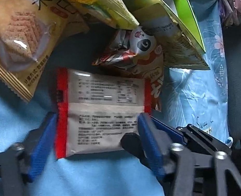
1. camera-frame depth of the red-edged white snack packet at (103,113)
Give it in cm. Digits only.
12.7
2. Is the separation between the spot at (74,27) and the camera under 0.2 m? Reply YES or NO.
YES
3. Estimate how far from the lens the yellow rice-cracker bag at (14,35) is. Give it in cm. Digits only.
8.0
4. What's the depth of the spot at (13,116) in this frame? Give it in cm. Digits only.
9.1
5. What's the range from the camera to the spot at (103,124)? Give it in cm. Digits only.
12.5
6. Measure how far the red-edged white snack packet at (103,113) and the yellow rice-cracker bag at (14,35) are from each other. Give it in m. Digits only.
0.089
